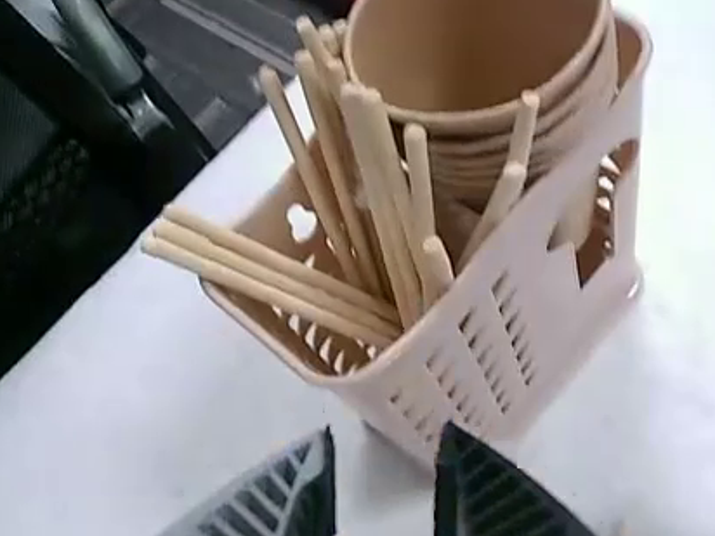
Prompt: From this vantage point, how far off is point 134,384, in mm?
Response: 426mm.

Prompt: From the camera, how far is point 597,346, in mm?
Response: 353mm.

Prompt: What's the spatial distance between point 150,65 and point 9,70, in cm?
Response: 114.1cm.

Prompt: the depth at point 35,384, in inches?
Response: 17.6in.

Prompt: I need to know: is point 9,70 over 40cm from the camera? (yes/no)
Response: Yes.

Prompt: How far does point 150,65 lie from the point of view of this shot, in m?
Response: 1.671m.

